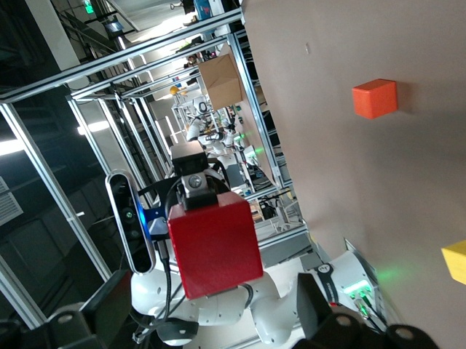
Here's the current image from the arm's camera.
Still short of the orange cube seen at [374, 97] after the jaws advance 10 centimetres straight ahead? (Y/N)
Y
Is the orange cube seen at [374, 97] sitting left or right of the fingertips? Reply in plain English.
Relative to the gripper, the orange cube seen at [374, 97] is on the right.
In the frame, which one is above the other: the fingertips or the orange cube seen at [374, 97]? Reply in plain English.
The orange cube seen at [374, 97] appears above the fingertips in the frame.
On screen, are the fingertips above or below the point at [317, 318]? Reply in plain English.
In the photo, the fingertips are above the point at [317, 318].
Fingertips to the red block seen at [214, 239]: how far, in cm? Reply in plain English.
Distance from the claw tips to the red block seen at [214, 239] is estimated at 2.9 centimetres.
